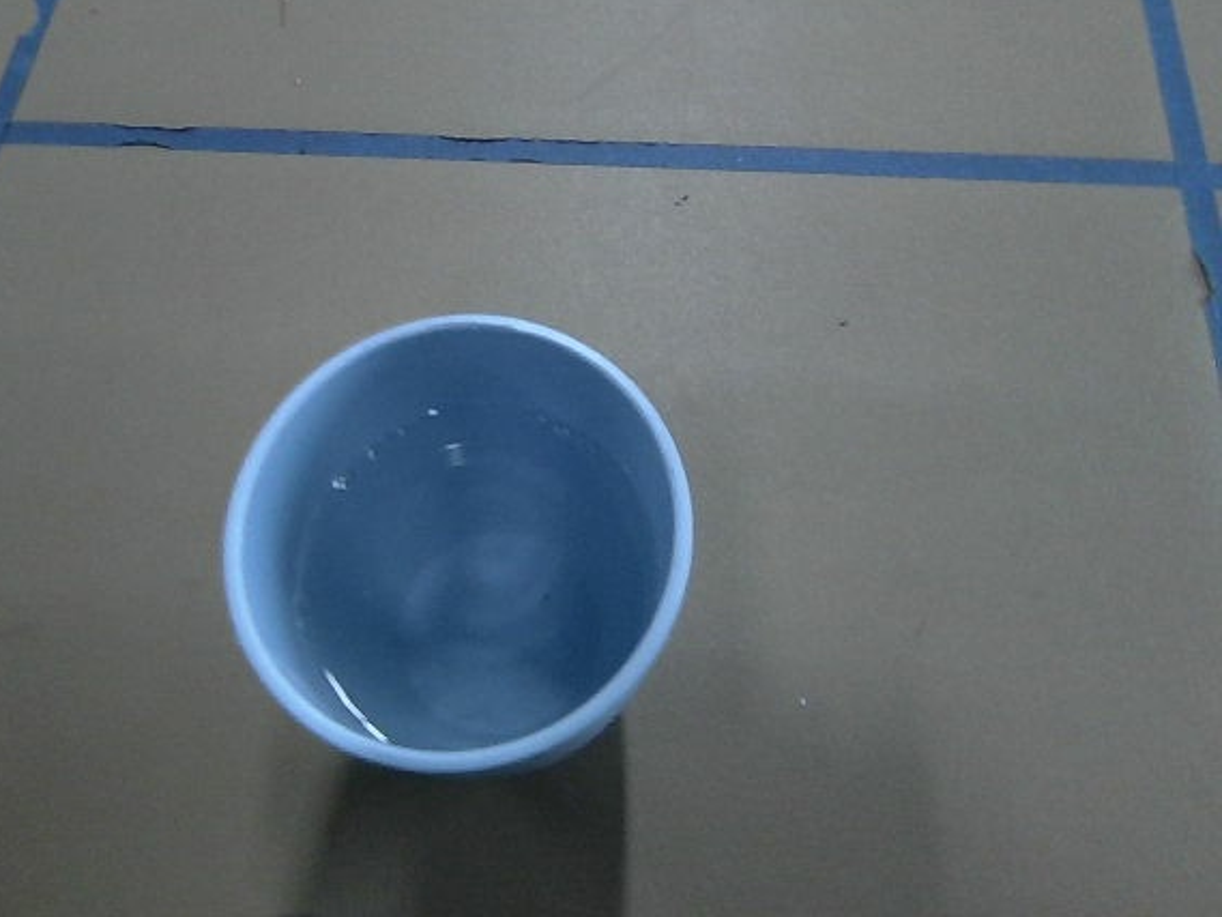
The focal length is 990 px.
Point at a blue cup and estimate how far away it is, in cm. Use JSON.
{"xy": [460, 525], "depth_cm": 24.7}
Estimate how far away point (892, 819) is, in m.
0.240
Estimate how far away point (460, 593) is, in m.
0.254
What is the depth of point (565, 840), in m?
0.241
